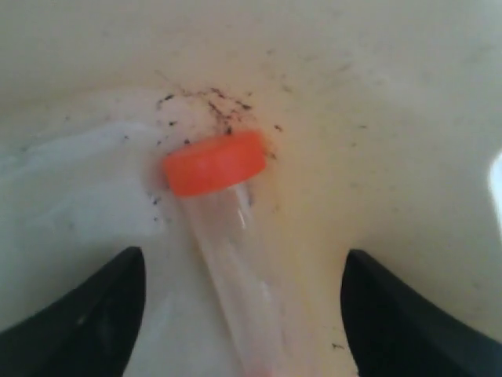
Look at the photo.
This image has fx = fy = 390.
<question>teleop check: sideways distance from claw to the orange cap located at <213, 164> (cm)?</question>
<answer>Left 1.0 centimetres.</answer>
<question>Which way in the onboard image, up or down, gets the tool pointing at the orange cap located at <213, 164>?</question>
<answer>Up.</answer>
<question>Compute the distance along the gripper's forward axis from the finger tips to the orange cap located at <213, 164>. (in cm)</question>
<answer>~1.1 centimetres.</answer>
